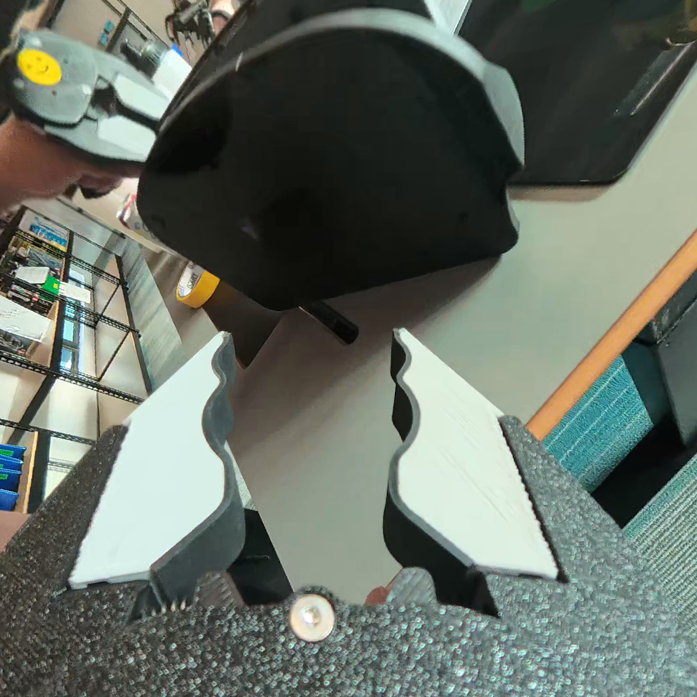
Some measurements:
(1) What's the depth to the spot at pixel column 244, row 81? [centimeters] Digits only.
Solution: 17.8
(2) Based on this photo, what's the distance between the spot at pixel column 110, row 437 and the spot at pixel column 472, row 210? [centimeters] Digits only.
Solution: 22.0
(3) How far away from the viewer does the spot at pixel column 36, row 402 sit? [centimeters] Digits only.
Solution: 201.3
